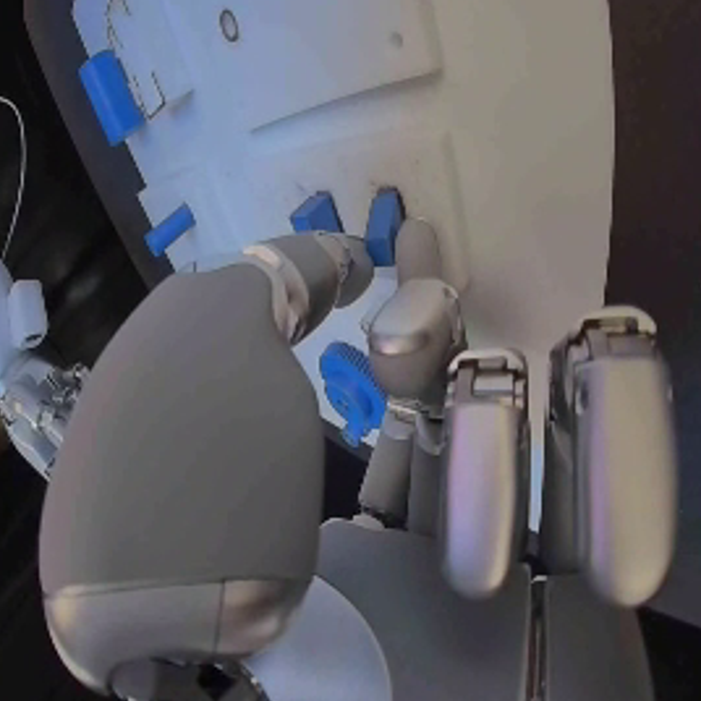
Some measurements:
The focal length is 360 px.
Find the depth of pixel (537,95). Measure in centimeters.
8.5 centimeters

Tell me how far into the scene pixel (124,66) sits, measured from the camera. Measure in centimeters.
19.8 centimeters

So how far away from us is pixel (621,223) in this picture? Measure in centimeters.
9.3 centimeters

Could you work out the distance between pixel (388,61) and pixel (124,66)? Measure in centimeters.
23.0 centimeters

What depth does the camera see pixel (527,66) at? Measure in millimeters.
82 millimeters

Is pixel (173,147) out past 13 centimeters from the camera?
yes

